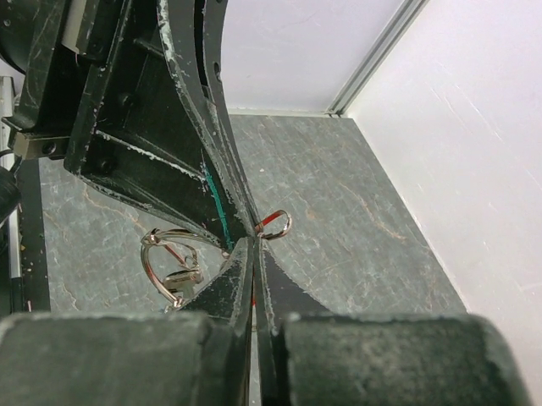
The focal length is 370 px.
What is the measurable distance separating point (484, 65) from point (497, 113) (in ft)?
0.302

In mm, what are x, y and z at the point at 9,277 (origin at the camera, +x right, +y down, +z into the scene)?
(-315, 89, 425)

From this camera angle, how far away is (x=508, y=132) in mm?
650

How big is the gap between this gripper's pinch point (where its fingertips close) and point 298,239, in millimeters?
505

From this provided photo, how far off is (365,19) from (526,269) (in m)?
0.567

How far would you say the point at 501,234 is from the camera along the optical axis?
673mm

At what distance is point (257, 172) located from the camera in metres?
0.697

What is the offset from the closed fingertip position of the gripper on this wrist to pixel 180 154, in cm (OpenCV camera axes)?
(-3.1, -3.8, 0.2)

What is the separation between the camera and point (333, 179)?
2.547 feet

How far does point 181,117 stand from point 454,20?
2.469ft

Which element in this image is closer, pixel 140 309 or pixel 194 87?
pixel 194 87

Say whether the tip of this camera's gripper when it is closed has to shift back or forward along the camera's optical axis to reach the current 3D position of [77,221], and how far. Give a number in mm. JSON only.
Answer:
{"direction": "forward", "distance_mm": 355}

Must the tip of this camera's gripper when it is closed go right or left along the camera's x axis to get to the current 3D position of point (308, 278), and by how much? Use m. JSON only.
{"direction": "right", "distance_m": 0.070}

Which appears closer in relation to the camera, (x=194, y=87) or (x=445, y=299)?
(x=194, y=87)

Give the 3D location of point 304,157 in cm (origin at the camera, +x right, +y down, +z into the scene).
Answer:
(7.0, -9.6, 77.9)

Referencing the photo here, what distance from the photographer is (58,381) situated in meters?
0.030

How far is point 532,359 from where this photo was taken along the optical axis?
2.116 ft

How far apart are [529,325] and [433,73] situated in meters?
0.506

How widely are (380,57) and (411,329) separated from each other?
2.985 ft

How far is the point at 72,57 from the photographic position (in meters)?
0.136

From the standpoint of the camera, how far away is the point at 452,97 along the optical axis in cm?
72.7

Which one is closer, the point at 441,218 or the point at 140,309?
the point at 140,309

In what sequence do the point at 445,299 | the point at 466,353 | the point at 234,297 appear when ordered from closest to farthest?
the point at 466,353 < the point at 234,297 < the point at 445,299

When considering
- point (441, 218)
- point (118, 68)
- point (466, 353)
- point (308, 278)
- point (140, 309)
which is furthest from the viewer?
point (441, 218)

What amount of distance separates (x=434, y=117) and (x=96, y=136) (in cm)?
75.6

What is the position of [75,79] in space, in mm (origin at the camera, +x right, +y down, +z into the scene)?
(-78, -50, 143)

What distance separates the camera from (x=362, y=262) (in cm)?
68.1
